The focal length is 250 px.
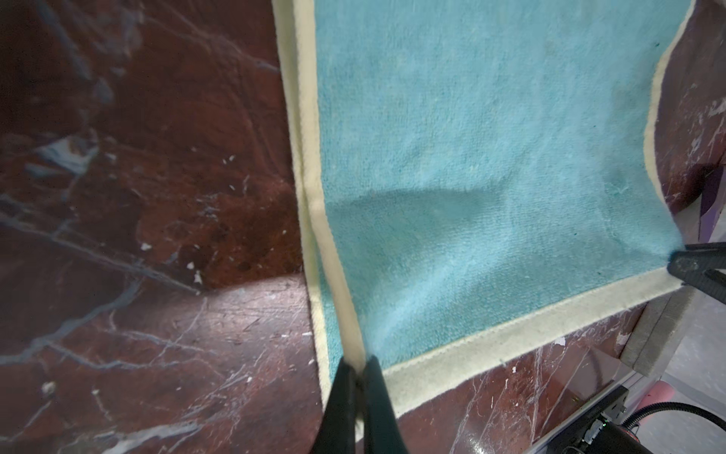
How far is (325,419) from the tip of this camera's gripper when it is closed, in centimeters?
3.0

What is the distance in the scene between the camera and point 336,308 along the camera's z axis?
0.10m

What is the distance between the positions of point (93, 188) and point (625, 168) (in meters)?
0.28

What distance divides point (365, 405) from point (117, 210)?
10.0 centimetres

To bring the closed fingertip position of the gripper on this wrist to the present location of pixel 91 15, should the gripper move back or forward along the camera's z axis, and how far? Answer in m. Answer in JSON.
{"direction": "back", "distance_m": 0.021}

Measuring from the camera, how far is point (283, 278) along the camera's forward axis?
11.9cm

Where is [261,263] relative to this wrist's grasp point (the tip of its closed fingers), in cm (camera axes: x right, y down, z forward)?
(-4.3, -3.5, 1.8)

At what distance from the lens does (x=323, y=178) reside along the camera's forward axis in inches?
4.41

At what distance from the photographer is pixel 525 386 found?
26.4cm

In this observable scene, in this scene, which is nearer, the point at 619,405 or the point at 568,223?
the point at 568,223

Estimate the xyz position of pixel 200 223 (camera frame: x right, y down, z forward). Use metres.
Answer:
(-0.062, -0.001, 0.098)

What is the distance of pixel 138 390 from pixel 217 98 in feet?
0.37

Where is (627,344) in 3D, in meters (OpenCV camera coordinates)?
(0.388, 0.162, 0.372)

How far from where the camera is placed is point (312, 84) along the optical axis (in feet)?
0.33

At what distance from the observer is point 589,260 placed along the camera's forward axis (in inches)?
6.31

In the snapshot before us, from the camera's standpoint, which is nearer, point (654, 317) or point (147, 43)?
point (147, 43)

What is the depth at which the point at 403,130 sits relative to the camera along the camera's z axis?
0.367 ft

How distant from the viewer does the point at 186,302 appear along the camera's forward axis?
0.10 m

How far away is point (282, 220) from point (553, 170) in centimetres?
15.8

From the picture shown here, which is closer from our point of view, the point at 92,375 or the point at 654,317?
the point at 92,375

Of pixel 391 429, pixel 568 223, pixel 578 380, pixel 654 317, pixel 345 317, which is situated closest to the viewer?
pixel 391 429

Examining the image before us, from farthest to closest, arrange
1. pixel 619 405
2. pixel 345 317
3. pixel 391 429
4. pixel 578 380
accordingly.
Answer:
1. pixel 619 405
2. pixel 578 380
3. pixel 345 317
4. pixel 391 429

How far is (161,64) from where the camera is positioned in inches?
3.21

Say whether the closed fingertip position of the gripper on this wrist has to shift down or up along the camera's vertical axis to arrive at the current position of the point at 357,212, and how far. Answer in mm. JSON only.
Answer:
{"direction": "up", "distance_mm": 57}

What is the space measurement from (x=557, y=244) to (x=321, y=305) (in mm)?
145

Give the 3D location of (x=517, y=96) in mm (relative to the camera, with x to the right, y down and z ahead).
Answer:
(80, -62, 130)

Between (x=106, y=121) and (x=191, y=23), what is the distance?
1.55 inches
